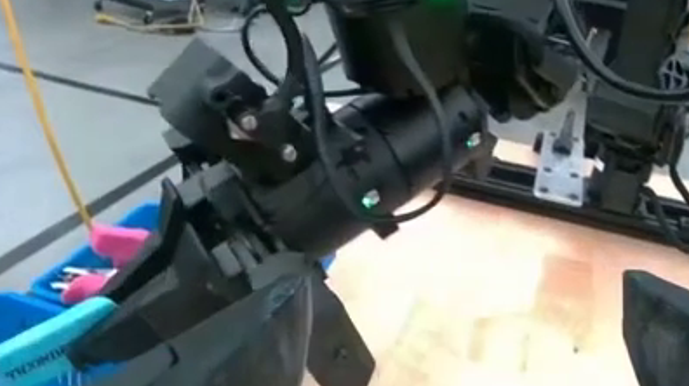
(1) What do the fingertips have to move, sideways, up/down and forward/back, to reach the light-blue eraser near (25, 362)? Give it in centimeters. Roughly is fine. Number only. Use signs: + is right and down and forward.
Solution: -17, 9, 10
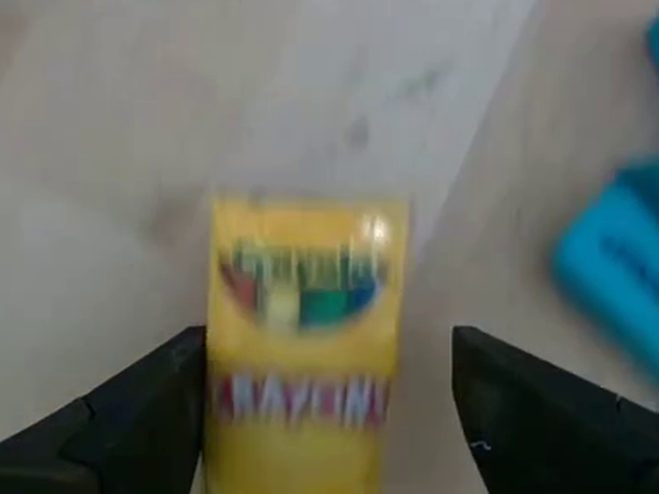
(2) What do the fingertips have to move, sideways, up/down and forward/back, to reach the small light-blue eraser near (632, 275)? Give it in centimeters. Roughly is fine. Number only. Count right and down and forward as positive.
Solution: 6, -1, 0
